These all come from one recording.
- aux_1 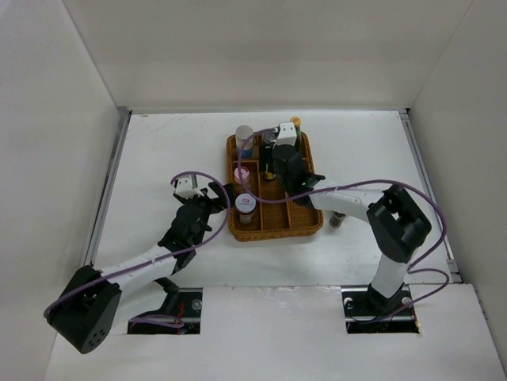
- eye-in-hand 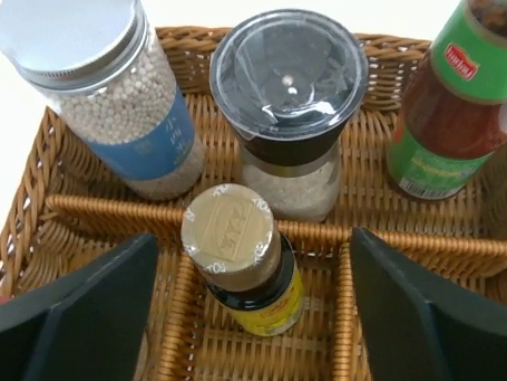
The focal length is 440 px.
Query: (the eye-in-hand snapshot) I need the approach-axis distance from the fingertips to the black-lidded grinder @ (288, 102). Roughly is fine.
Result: 0.05 m.
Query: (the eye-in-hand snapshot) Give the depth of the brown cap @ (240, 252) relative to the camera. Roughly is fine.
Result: 0.13 m.
